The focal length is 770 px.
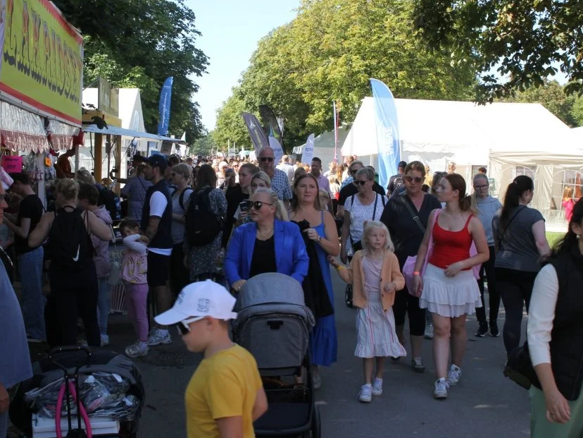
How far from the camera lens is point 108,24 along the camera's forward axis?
39.5ft

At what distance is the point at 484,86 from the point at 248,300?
902 centimetres

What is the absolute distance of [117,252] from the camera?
8.94 meters

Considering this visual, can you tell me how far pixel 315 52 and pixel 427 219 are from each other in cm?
4391

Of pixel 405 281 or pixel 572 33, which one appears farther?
pixel 572 33

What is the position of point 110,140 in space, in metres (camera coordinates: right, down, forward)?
(-5.76, -2.52, 24.67)

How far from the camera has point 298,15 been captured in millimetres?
52460

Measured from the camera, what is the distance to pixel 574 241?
3.70m

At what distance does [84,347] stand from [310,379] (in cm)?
163

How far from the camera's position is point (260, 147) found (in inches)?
554

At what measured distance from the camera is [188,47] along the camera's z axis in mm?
47456

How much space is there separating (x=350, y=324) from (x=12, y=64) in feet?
17.0

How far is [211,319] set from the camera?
9.70ft

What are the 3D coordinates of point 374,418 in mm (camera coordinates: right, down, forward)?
(677, 1631, 6341)

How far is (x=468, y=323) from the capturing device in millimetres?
10585

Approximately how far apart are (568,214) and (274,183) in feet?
38.5

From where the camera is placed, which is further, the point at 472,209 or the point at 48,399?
the point at 472,209

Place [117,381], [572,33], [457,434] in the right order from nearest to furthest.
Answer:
[117,381] < [457,434] < [572,33]

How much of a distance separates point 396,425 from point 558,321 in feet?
9.38

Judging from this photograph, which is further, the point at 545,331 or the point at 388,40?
the point at 388,40

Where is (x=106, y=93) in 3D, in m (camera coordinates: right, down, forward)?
(-4.62, -3.13, 19.30)

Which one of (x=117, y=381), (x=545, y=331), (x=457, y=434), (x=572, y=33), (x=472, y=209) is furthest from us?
(x=572, y=33)

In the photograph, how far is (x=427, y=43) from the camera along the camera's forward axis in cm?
1379
